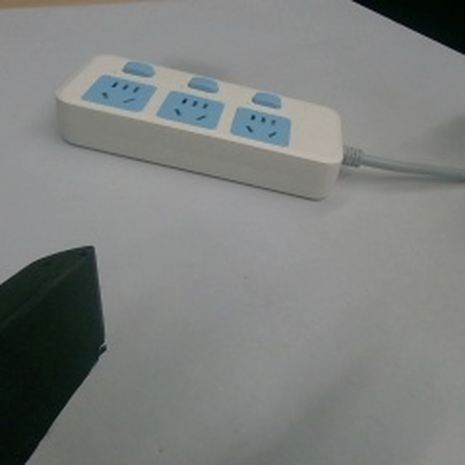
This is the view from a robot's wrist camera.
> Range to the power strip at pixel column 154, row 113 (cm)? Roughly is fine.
24cm
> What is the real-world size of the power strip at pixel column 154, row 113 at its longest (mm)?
166mm
